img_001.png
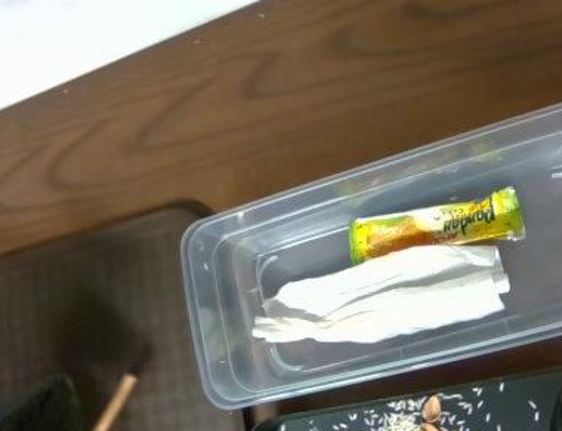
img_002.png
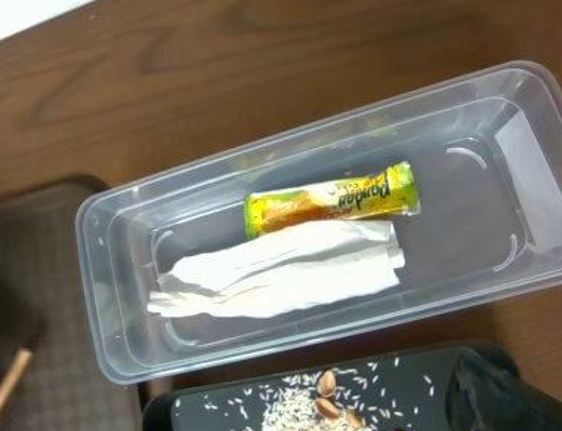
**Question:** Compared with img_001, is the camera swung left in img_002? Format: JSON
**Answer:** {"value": "no"}

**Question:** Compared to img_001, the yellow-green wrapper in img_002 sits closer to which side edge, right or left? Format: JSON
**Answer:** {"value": "left"}

